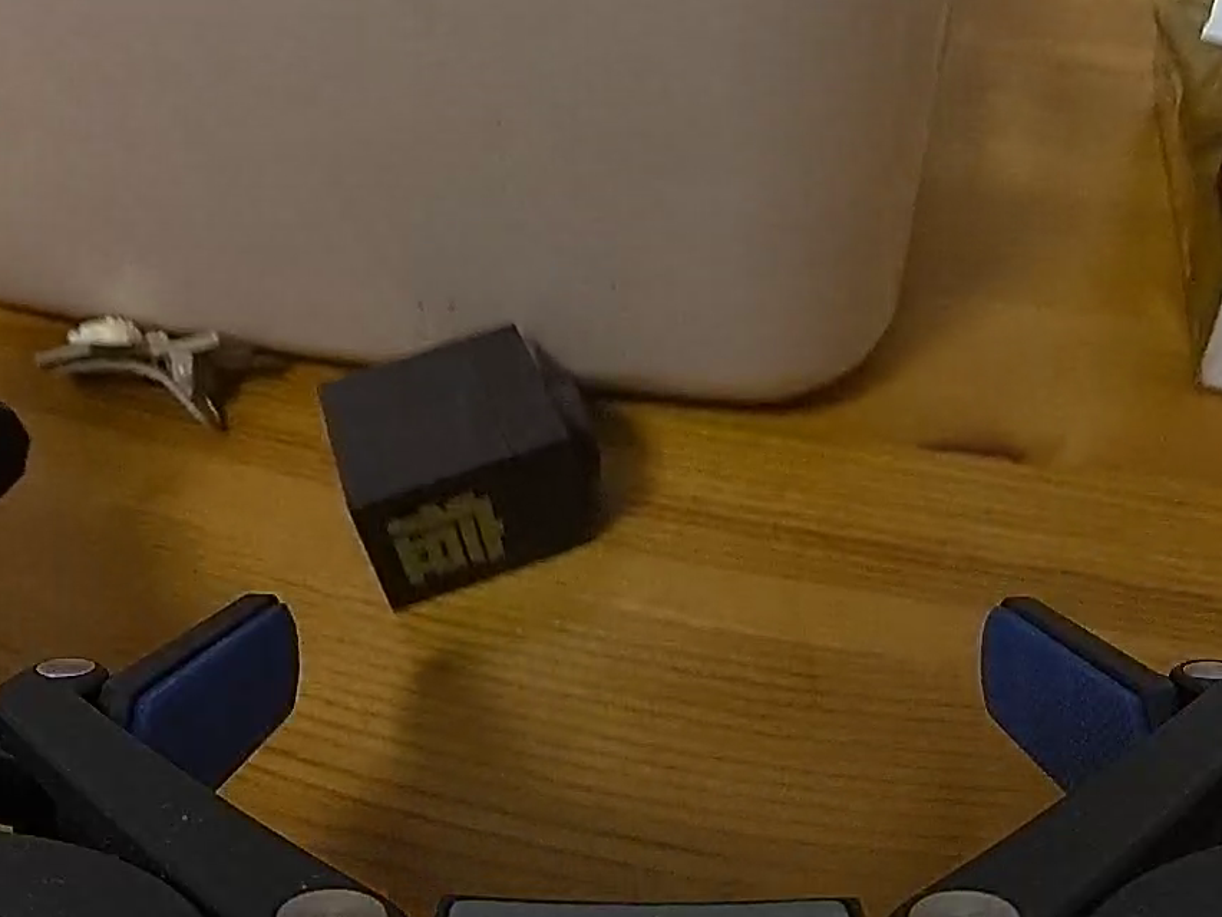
Q1. With the black box at <468, 459> as the fixed target, is the beige bin at <396, 25> moved down or up in the image?
A1. down

Q2. Is the black box at <468, 459> thinner than 30 millimetres across?
A2. No.

Q3. State which way the beige bin at <396, 25> must move sideways for it to be horizontally centred in the photo.
A3. right

